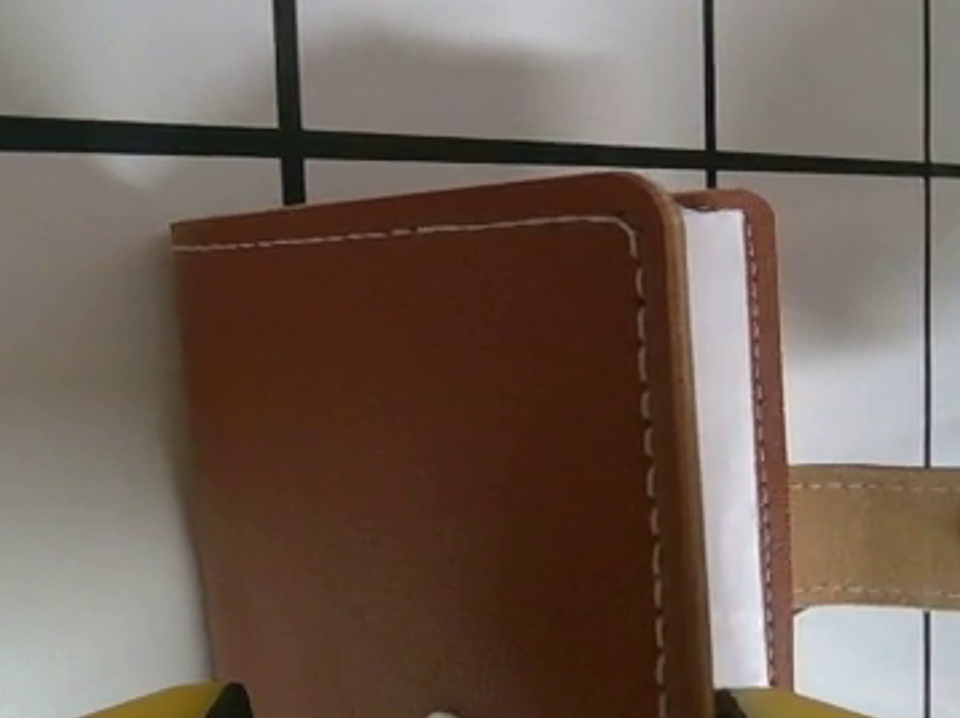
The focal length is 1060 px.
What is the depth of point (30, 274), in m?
0.122
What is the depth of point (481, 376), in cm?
9.5
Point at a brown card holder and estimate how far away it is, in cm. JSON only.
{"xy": [443, 483], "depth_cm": 10.1}
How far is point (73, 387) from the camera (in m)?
0.126
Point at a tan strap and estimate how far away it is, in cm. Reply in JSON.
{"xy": [883, 537], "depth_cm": 15.3}
